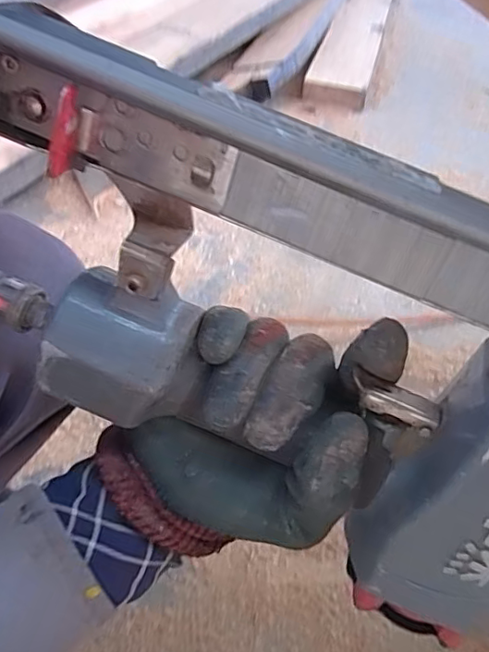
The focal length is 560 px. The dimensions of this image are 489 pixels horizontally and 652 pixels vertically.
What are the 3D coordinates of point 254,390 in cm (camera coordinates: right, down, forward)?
(0.6, 2.8, 24.9)

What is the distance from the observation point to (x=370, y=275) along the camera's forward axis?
8.53 inches

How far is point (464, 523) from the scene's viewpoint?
0.750ft

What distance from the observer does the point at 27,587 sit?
0.26 meters

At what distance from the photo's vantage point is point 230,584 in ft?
2.04

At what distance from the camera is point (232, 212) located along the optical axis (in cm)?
22.0

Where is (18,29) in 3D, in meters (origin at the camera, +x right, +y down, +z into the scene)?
(-0.078, -0.105, 0.199)

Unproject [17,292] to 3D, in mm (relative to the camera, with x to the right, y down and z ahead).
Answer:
(-109, -17, 283)

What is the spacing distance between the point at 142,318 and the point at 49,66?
104mm

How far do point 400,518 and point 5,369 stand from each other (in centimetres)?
22.3

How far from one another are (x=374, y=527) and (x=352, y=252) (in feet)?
0.43

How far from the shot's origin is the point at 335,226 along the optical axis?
209 millimetres

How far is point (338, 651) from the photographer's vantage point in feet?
1.89

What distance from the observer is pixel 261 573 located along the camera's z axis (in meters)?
0.62

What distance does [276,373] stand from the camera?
0.815ft
